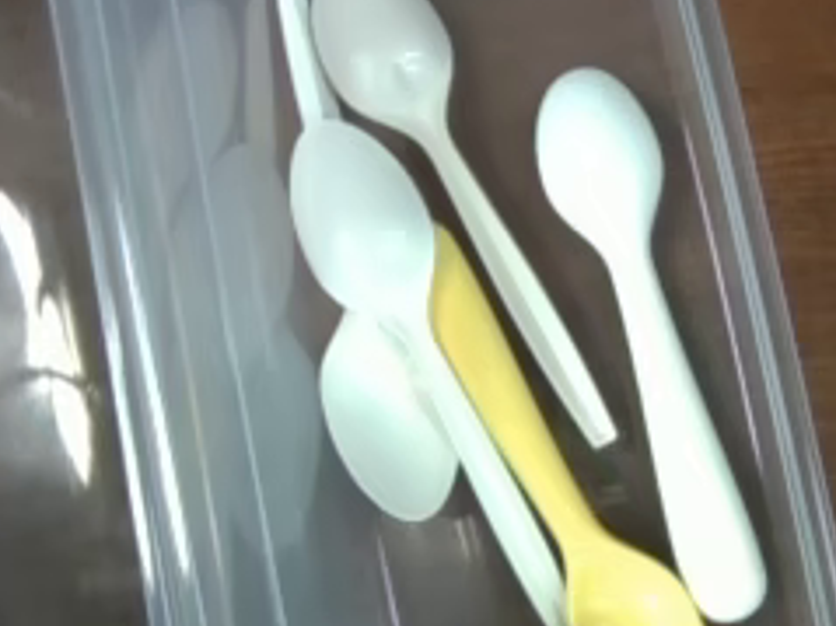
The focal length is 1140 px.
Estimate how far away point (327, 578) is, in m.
0.332
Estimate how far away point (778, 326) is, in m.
0.313
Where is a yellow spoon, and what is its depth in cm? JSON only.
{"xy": [631, 617], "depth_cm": 29.6}
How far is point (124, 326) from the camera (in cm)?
34.4
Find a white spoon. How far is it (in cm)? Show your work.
Position in the image: (592, 131)
Endpoints: (577, 71), (715, 620)
Size in the image = √((715 − 577)² + (620 − 71)²) = 566 px
Actual size ≈ 15.4 cm
Depth = focal length × actual size / size in the image = 1140 × 15.4 / 566 = 31.0 cm
